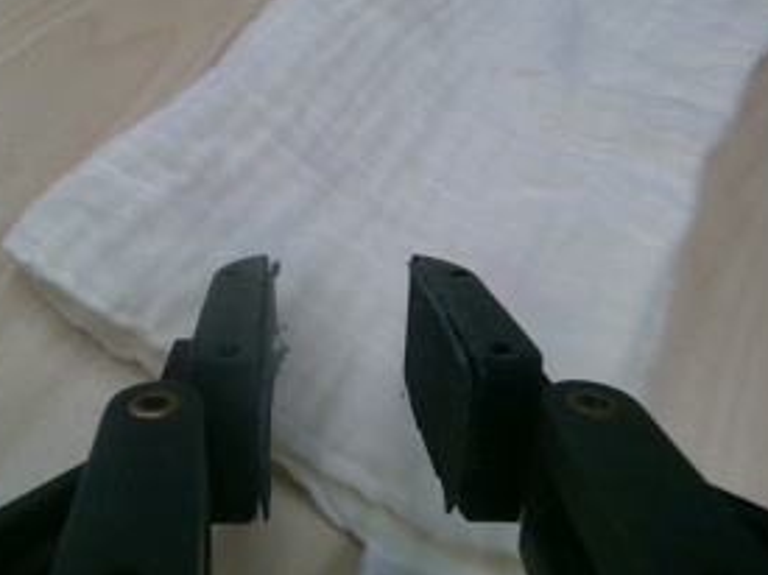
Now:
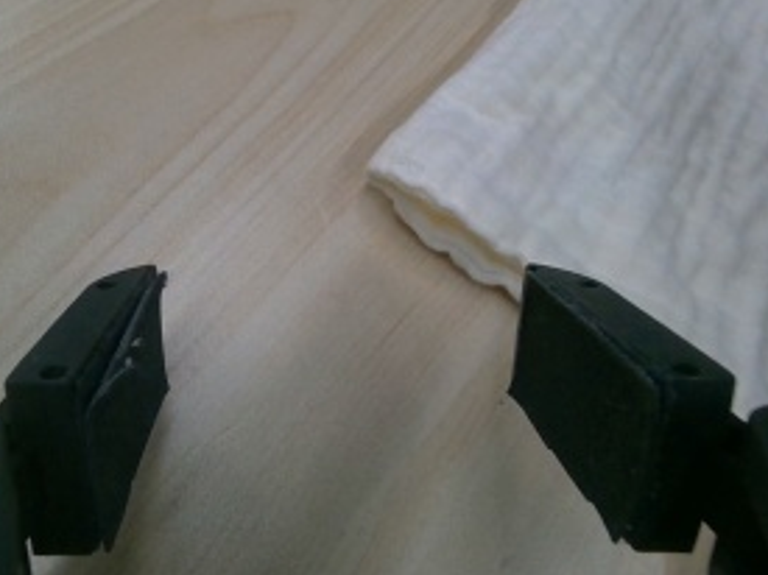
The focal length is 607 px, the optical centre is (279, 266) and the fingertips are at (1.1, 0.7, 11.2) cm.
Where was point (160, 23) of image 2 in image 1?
[51, 52]
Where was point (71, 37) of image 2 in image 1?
out of view
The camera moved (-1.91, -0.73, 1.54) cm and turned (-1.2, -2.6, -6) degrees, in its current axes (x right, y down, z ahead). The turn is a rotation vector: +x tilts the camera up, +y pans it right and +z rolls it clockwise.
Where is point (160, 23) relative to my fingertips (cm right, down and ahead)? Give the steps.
Same point in image 1: (51, 52)
Lens distortion: small
Corrected for the turn = (51, 52) rotated by (1.2, 2.6, 6) degrees = (104, 20)
Disparity in x = 104 - 160 = -56 px
Pixels from centre = 104 - 279 = -175 px
Depth = (focal length · move right - pixels from centre · move ahead) / disparity = (607 · (-1.91) - (-175) · 1.54) / (-56) = (-1159.37 - (-269.5)) / (-56) = -889.87 / (-56) = 15.9 cm
Right of the camera = (x - centre x) · depth / focal length = (160 - 279) · 15.9 / 607 = -3.1 cm
Down from the camera = (y - centre y) · depth / focal length = (23 - 266) · 15.9 / 607 = -6.4 cm
Offset = (right, down, depth) - fingertips = (-3.1, -6.4, 15.9) - (1.1, 0.7, 11.2) = (-4.2, -7.1, 4.7) cm
Between the fingers? no
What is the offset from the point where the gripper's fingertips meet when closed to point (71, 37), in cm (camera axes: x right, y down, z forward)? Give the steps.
Same point in image 1: out of view, so can't triangulate
Depth ≈ 14.7 cm
Right of the camera = (x - centre x) · depth / focal length = (71 - 279) · 14.7 / 607 = -5.0 cm
Down from the camera = (y - centre y) · depth / focal length = (37 - 266) · 14.7 / 607 = -5.5 cm
Offset = (right, down, depth) - fingertips = (-5.0, -5.5, 14.7) - (1.1, 0.7, 11.2) = (-6.1, -6.2, 3.5) cm
Between the fingers? no
